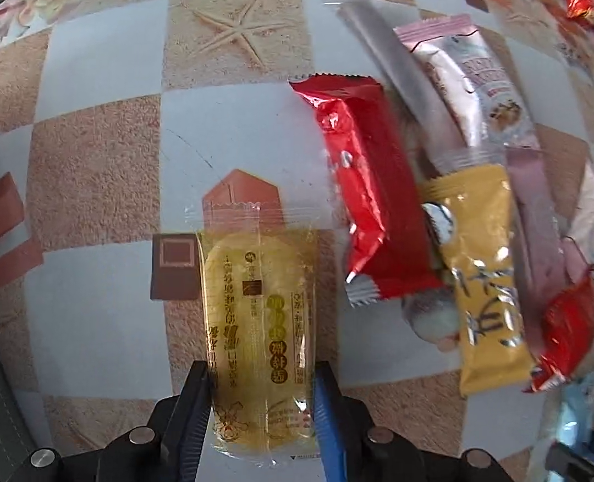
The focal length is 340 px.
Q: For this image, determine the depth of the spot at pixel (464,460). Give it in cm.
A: 6.0 centimetres
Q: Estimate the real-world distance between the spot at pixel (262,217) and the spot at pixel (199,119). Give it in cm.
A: 4.4 centimetres
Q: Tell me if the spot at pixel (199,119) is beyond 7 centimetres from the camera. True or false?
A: True
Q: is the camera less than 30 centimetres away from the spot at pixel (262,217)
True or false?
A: True
